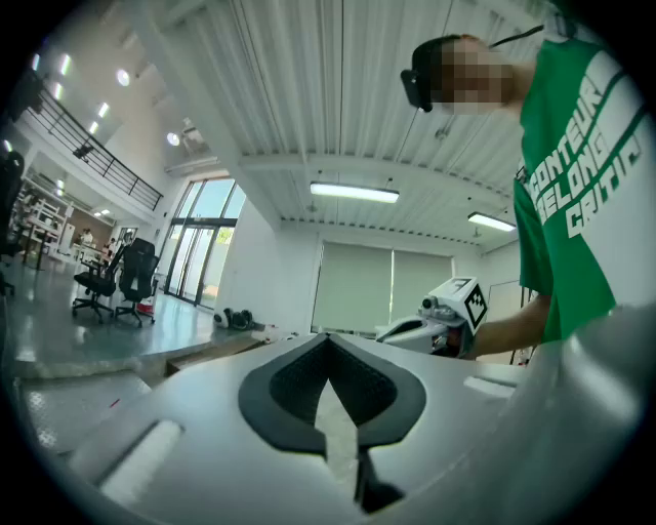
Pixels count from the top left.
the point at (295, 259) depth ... 11.3 feet.
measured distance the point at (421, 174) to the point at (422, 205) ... 2.9 feet.
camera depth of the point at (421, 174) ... 5.2 feet.
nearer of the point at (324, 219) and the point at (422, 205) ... The point at (422, 205).
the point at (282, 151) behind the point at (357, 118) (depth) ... 1.6 feet.
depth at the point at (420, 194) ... 6.8 feet.
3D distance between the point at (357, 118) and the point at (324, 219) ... 7.4 feet.
